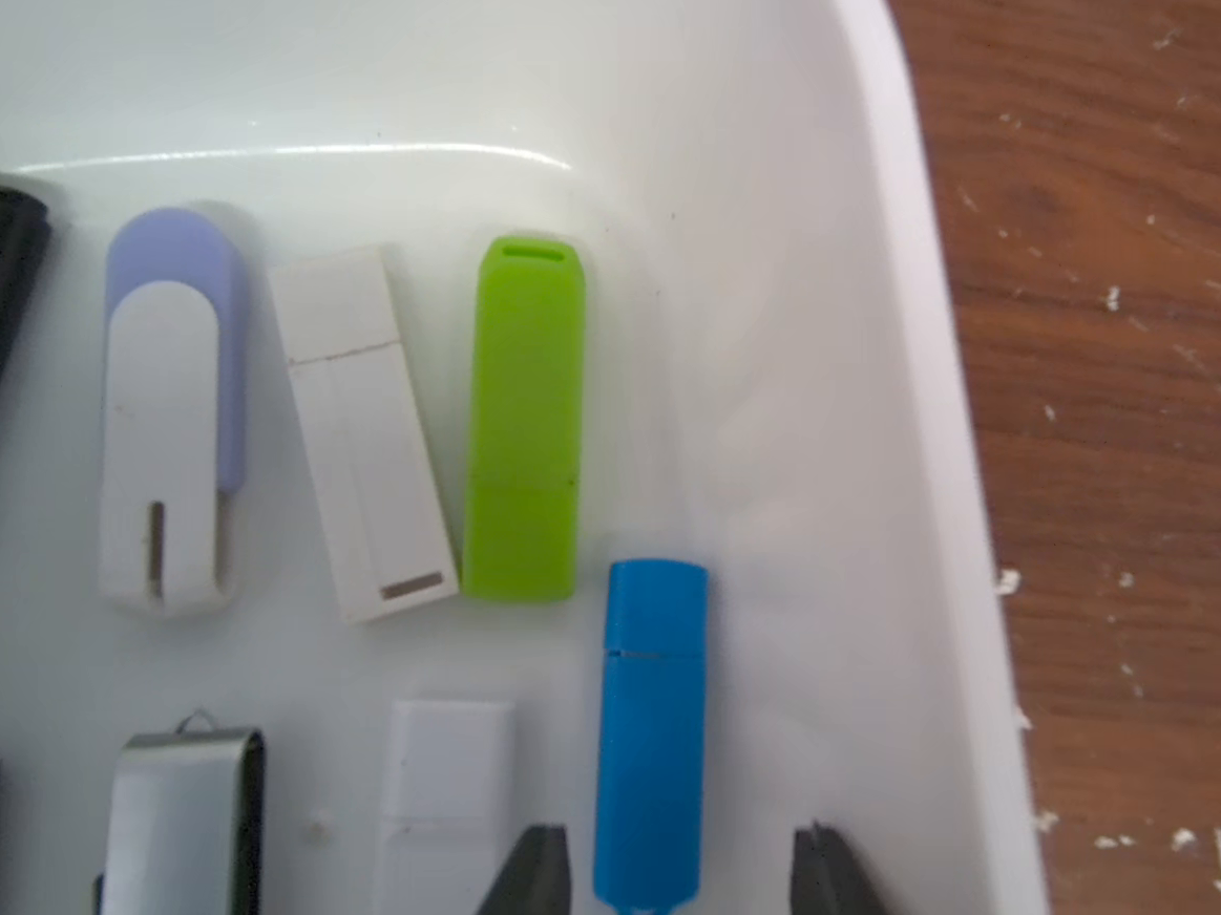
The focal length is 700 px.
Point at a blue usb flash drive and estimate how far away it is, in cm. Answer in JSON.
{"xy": [653, 679], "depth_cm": 11.4}
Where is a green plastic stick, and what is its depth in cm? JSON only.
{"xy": [520, 552], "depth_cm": 11.6}
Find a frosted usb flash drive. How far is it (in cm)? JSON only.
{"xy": [176, 302], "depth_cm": 11.2}
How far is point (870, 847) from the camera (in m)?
0.084
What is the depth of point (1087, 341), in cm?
15.1
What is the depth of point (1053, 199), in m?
0.154
